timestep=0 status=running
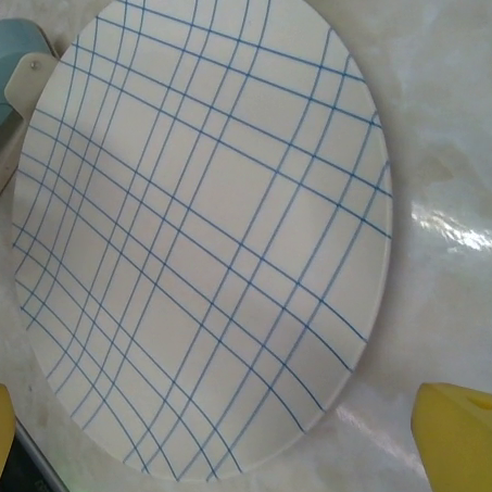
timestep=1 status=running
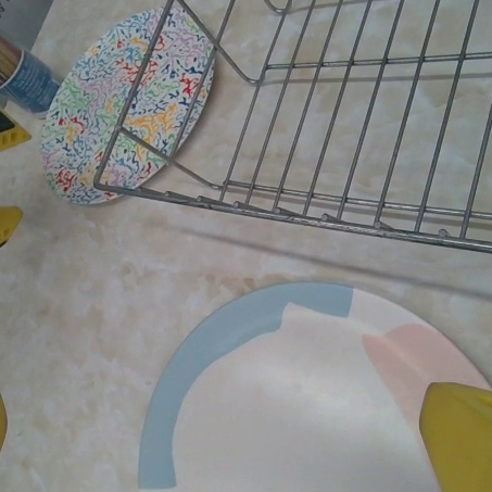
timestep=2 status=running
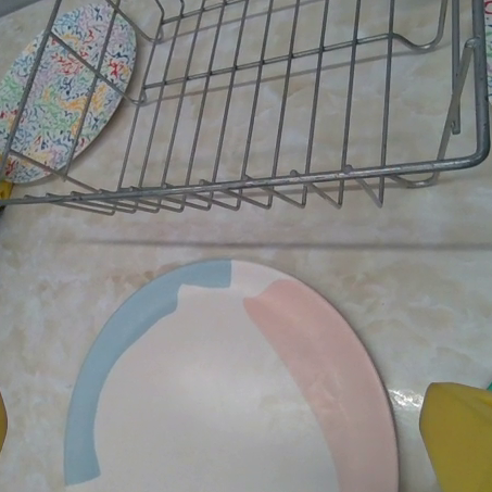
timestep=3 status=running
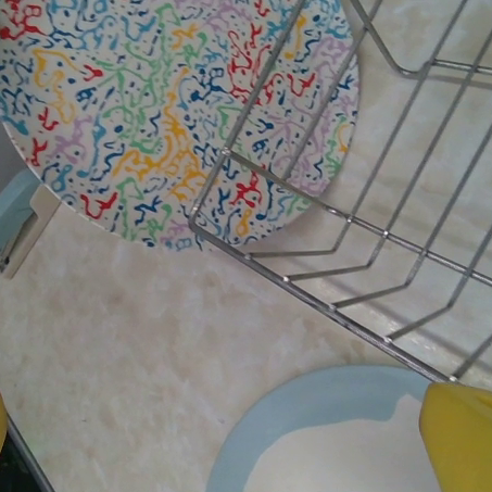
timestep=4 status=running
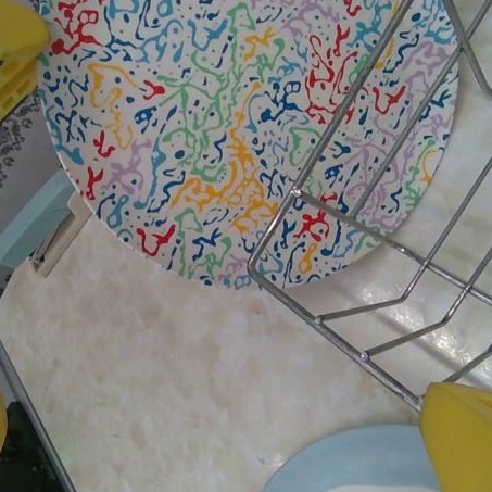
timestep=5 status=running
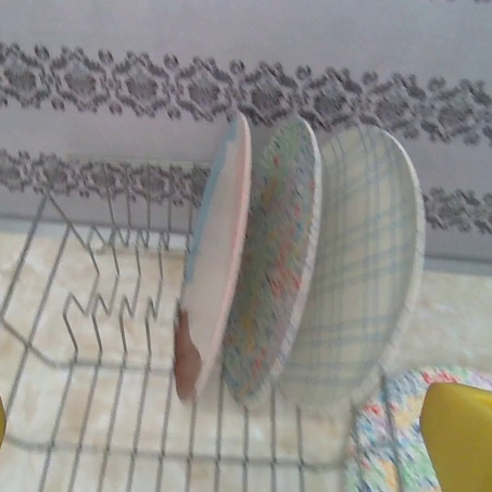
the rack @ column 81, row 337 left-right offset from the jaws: Left: 144 millimeters.
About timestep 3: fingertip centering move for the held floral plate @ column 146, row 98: Left: 42 millimeters, up: 37 millimeters.
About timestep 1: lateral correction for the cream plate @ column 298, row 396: Right.
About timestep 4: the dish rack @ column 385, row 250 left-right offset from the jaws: Right: 117 millimeters.
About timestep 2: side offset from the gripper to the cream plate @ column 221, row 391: Right: 8 millimeters.
